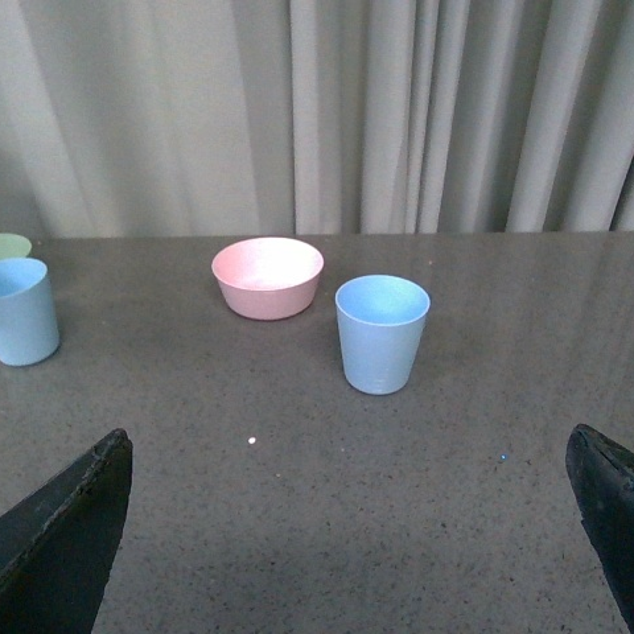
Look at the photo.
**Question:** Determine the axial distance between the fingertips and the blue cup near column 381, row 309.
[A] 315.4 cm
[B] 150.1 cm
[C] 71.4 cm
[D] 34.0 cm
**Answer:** [D]

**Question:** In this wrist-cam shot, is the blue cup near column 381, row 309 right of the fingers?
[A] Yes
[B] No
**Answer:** [A]

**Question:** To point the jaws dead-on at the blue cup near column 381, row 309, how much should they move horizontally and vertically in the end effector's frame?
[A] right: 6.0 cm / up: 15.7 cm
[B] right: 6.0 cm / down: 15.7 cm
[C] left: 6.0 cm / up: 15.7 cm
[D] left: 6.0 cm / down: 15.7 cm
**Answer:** [B]

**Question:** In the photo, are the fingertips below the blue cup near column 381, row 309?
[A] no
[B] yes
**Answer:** [B]

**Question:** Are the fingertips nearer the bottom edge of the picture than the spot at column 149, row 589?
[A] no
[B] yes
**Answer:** [A]

